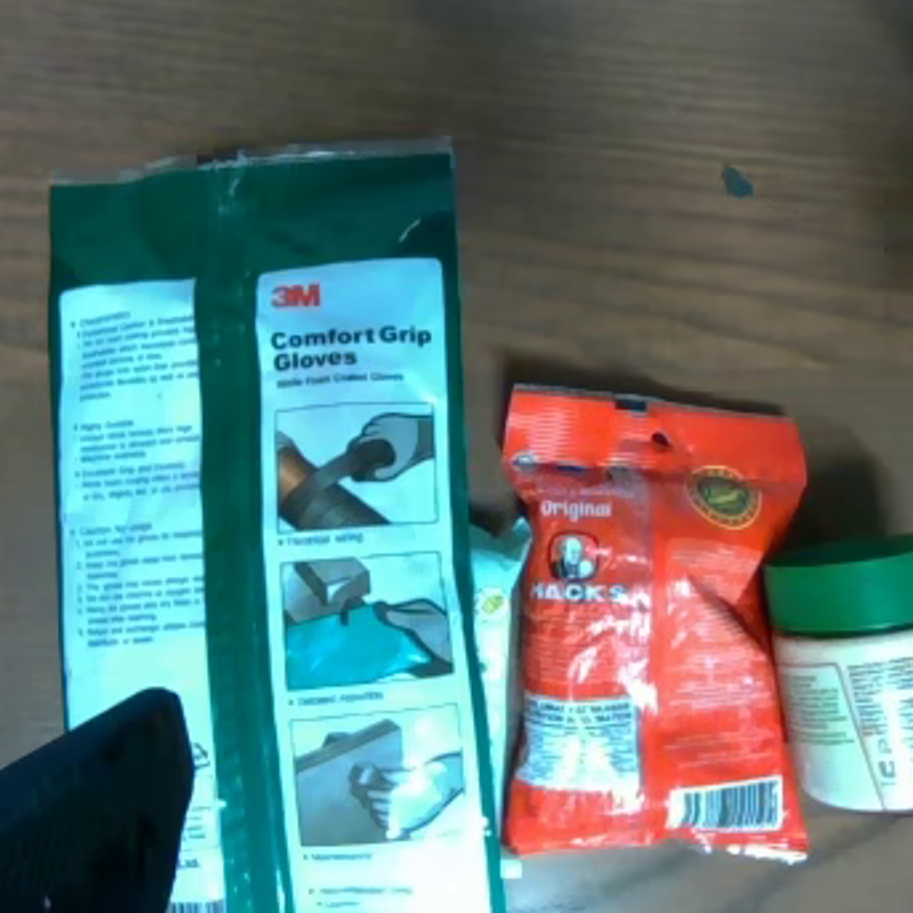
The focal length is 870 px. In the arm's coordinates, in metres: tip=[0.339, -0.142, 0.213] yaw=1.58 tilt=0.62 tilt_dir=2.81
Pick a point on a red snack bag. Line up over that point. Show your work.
Red snack bag: at (658, 485)
Where the gripper would land: (412, 612)
Error right in the image: about 0.084 m
Error up in the image: about 0.041 m
Image right, in the arm's axes = (cos(yaw), sin(yaw)) = (cos(1.58), sin(1.58)) = (-0.009, 1.000)
Image up, in the arm's axes = (-sin(yaw), cos(yaw)) = (-1.000, -0.009)
Move = error right * image right + error up * image up = 0.084 * (-0.009, 1.000) + 0.041 * (-1.000, -0.009) = (-0.042, 0.084) m
New position = tip + move = (0.339, -0.142) + (-0.042, 0.084) = (0.297, -0.058) m
Distance to move = sqrt((-0.042)^2 + 0.084^2) = 0.094 m
Lined up already (within 0.02 m)? 0.094 >= 0.02, so no
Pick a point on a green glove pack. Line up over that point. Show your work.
Green glove pack: at (256, 288)
Where the gripper would land: (412, 612)
Error right in the image: about -0.052 m
Error up in the image: about 0.102 m
Image right, in the arm's axes = (cos(yaw), sin(yaw)) = (cos(1.58), sin(1.58)) = (-0.009, 1.000)
Image up, in the arm's axes = (-sin(yaw), cos(yaw)) = (-1.000, -0.009)
Move = error right * image right + error up * image up = -0.052 * (-0.009, 1.000) + 0.102 * (-1.000, -0.009) = (-0.102, -0.053) m
New position = tip + move = (0.339, -0.142) + (-0.102, -0.053) = (0.237, -0.195) m
Distance to move = sqrt((-0.102)^2 + (-0.053)^2) = 0.115 m
Lined up already (within 0.02 m)? 0.115 >= 0.02, so no
